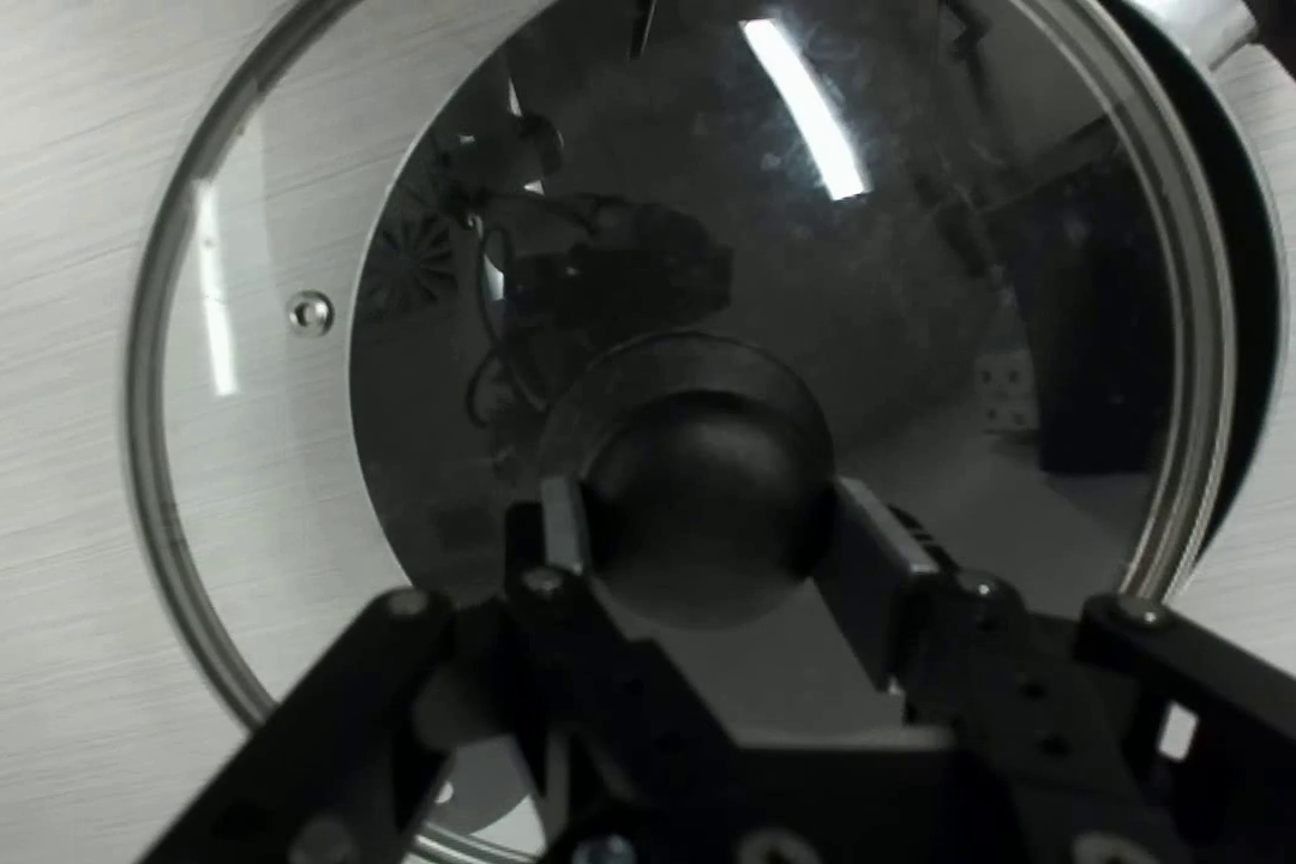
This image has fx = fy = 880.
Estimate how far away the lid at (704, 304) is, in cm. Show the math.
True size: about 24.8 cm
Edge pixels: (129, 382), (1217, 236)
Size in pixels = sqrt((1217 - 129)^2 + (382 - 236)^2) = 1098 px
Depth = focal length * true size / size in pixels = 880 * 24.8 / 1098 = 19.9 cm
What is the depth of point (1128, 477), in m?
0.207
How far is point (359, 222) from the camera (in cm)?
35.6
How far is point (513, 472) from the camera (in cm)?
21.2
